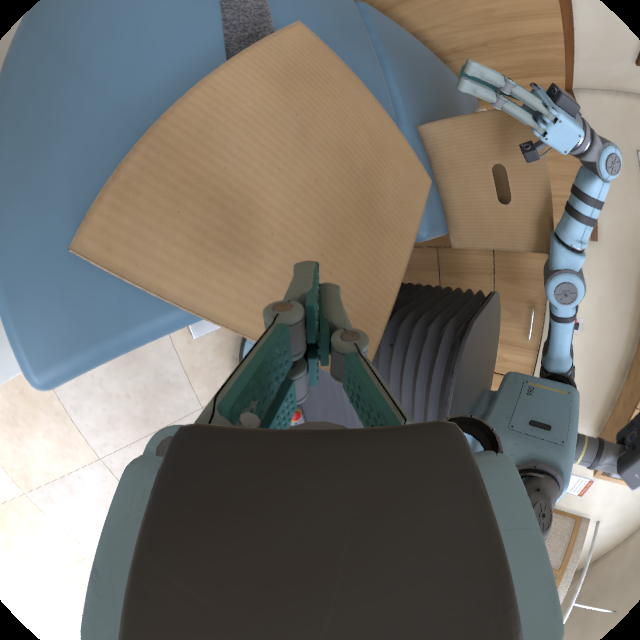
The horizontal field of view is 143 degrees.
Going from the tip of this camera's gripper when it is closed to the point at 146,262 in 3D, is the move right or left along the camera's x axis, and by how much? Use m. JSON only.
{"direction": "left", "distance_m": 0.106}

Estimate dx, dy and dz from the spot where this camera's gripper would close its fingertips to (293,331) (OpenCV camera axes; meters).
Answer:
(-0.008, 0.008, -0.045)

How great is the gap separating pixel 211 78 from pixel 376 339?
0.303 metres

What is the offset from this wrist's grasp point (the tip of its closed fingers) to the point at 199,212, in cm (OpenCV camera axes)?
(-7.8, -6.6, 1.3)

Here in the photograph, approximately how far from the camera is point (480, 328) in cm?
36.5

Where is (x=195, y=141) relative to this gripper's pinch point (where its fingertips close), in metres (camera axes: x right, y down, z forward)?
(-0.084, -0.117, -0.002)

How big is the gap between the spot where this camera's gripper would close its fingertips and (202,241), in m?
0.092

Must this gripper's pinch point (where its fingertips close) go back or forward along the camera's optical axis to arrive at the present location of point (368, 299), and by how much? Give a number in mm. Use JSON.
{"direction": "forward", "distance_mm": 135}

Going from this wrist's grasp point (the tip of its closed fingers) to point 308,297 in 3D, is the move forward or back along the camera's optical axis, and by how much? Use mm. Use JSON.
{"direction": "back", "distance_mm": 34}

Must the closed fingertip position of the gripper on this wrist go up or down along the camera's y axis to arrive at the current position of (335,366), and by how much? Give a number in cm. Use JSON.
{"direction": "down", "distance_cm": 2.3}

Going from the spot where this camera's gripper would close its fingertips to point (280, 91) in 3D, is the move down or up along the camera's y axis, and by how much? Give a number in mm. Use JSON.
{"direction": "up", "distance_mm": 193}

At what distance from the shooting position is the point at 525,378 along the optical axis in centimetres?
42.1

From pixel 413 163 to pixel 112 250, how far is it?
0.356 metres

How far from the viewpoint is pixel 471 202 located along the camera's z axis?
0.423 metres

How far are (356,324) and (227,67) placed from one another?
0.272m

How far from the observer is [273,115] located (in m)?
0.161

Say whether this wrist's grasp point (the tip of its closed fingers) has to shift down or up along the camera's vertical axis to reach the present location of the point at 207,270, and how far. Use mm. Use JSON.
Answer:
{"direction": "up", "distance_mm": 29}

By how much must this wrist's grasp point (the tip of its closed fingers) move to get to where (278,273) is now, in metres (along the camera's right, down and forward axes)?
(-0.031, -0.031, 0.061)

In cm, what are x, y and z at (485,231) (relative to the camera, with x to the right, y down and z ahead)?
(35.0, -18.7, 44.2)

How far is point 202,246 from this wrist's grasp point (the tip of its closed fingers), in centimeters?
9.0
